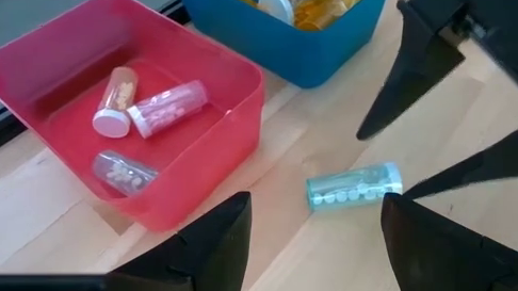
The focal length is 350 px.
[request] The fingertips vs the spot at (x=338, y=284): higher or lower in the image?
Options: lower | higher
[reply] higher
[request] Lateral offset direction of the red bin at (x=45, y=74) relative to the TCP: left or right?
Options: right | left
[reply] left
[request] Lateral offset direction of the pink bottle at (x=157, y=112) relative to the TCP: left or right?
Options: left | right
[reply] left
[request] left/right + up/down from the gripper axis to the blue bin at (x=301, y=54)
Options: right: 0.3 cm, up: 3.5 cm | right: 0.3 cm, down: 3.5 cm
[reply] right: 0.3 cm, up: 3.5 cm
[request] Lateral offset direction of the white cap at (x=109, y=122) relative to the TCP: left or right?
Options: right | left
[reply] left
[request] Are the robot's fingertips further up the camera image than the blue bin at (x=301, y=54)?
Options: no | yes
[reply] no
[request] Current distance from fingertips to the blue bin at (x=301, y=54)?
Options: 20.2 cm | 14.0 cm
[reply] 20.2 cm
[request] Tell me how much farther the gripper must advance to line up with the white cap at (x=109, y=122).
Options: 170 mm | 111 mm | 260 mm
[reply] 170 mm
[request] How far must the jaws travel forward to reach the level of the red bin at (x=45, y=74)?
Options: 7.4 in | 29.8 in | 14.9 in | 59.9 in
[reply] 7.4 in
